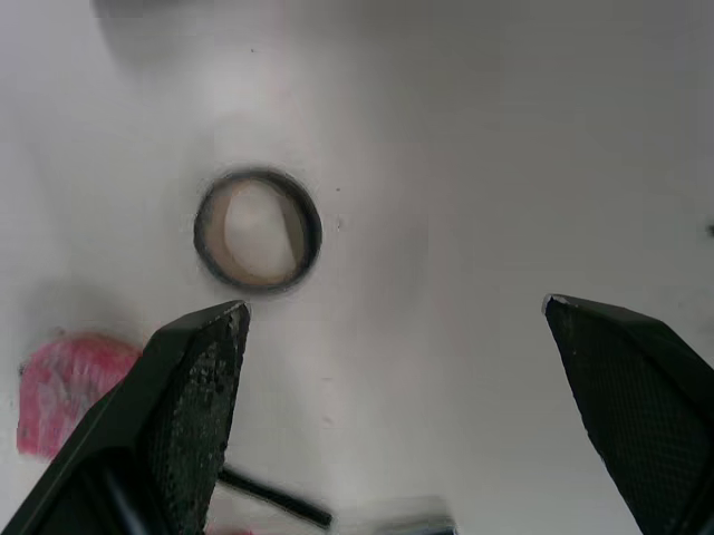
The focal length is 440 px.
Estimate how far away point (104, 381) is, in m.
0.15
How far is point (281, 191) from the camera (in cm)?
14.6
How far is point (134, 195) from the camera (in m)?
0.15
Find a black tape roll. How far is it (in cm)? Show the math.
Location: (209, 225)
Edges: (194, 230), (321, 230)
Span in pixels = 321 - 194 = 127 px
Physical span ≈ 4.5 cm
Distance = focal length * physical span / span in pixels = 440 * 4.5 / 127 = 15.6 cm
